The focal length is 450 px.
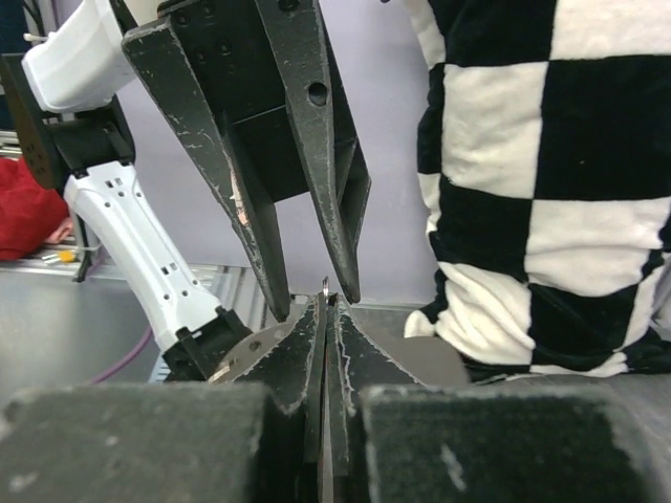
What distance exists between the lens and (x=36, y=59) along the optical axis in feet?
1.279

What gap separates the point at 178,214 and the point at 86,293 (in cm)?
18.4

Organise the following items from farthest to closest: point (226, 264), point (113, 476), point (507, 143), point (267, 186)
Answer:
point (226, 264) > point (507, 143) > point (267, 186) > point (113, 476)

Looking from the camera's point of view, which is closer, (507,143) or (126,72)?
(126,72)

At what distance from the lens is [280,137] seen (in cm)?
20.8

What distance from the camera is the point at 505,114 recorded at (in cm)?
47.7

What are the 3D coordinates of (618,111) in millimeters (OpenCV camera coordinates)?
(279, -138, 447)

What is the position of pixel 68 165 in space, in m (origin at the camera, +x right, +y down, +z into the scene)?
(-0.257, -0.083, 0.431)

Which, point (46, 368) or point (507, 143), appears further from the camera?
point (46, 368)

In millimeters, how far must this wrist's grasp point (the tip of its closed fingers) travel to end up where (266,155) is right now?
93

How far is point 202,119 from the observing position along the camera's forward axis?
17.3 centimetres

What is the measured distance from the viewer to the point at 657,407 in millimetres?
628

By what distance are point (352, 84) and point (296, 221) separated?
0.775 feet

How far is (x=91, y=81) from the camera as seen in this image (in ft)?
1.212

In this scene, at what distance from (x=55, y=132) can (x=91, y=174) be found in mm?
49

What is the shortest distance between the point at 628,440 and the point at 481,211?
55.3 cm

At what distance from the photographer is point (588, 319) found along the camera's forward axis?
23.00 inches

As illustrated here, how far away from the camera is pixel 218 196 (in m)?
0.177

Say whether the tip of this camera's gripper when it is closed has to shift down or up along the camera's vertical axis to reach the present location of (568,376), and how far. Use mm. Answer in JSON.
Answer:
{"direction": "down", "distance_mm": 154}

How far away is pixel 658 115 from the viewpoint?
1.473 feet

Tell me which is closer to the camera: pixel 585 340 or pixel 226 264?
pixel 585 340

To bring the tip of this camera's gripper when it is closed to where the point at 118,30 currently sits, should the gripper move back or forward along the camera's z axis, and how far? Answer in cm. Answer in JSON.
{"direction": "forward", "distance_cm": 15.6}

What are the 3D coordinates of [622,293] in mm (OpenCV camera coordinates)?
(364, 54, 575)

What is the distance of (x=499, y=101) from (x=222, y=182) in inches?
15.32

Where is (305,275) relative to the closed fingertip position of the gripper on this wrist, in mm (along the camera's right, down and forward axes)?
(-50, 24, 651)

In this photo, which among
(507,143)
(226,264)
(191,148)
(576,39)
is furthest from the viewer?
(226,264)

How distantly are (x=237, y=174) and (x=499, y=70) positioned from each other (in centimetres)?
38.1
